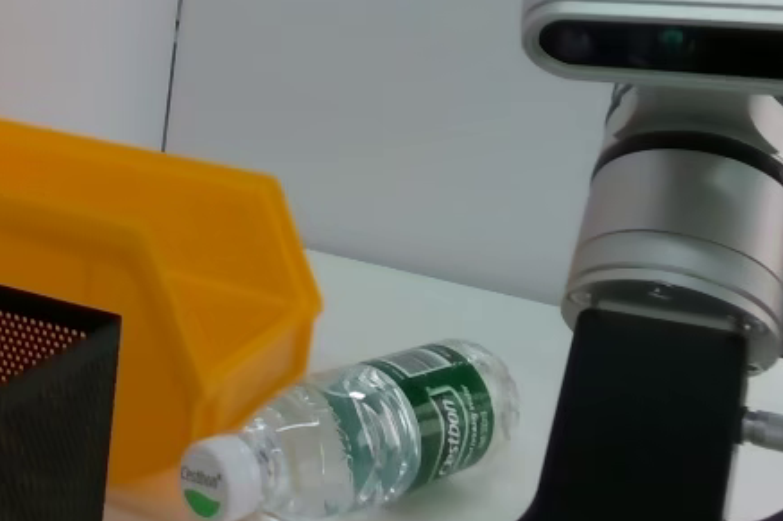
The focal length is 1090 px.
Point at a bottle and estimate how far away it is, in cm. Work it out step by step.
Position in the image: (346, 435)
Edges: (329, 371), (367, 509)
Span in pixels = √((367 - 329)² + (509 - 371)²) = 143 px
Physical span ≈ 5.8 cm
Distance from the camera = focal length × physical span / span in pixels = 1090 × 5.8 / 143 = 44.2 cm
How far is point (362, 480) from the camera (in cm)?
44.0
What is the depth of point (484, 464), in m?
0.535
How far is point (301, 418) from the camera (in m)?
0.439
